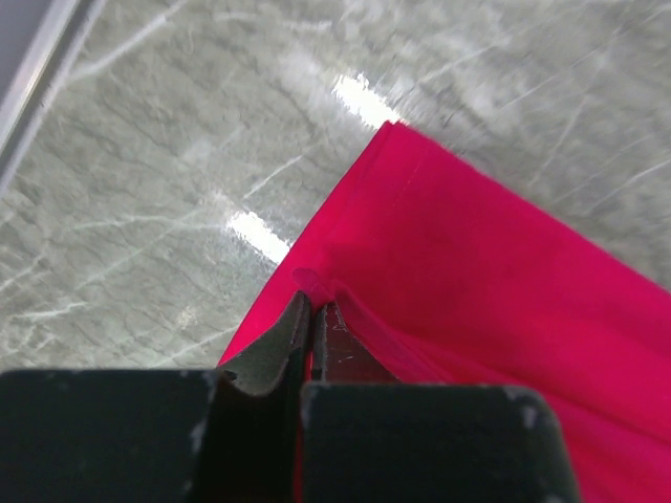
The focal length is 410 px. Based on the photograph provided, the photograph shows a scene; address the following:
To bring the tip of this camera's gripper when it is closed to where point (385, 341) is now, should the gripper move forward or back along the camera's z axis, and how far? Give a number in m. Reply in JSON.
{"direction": "forward", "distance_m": 0.024}

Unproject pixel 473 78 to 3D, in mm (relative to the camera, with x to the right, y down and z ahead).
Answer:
(52, -66, 152)

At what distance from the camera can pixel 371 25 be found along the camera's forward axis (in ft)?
0.50

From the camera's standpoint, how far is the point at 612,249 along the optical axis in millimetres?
158

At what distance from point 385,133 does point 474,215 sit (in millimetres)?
47

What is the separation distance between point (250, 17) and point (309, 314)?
0.12 m

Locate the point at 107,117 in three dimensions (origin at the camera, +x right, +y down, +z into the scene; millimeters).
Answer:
(-98, -59, 175)

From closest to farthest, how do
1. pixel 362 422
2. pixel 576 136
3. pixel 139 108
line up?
pixel 362 422 < pixel 576 136 < pixel 139 108

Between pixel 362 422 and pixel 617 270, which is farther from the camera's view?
pixel 617 270

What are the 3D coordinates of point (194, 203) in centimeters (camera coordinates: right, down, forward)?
(-6.1, -2.2, 17.8)

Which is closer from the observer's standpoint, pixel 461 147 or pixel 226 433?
pixel 226 433

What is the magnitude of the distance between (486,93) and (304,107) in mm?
70

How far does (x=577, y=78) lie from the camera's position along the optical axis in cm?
14.7

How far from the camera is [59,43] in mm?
172

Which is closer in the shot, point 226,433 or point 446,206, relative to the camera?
point 226,433

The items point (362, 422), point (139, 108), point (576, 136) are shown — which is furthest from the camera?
point (139, 108)

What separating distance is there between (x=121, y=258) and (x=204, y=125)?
7.4cm

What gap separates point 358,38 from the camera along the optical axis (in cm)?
15.4

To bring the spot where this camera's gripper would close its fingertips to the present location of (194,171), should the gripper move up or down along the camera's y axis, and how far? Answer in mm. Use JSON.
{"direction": "up", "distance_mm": 53}

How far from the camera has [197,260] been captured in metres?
0.18

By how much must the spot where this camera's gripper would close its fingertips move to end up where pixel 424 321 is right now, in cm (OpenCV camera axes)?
(4.3, 1.0, 2.2)

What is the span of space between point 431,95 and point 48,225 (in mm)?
181

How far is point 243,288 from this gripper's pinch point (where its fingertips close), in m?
0.05

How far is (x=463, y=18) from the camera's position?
148mm

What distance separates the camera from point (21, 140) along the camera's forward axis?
0.18 m

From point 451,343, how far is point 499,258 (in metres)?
0.04

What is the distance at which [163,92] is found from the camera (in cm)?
16.9
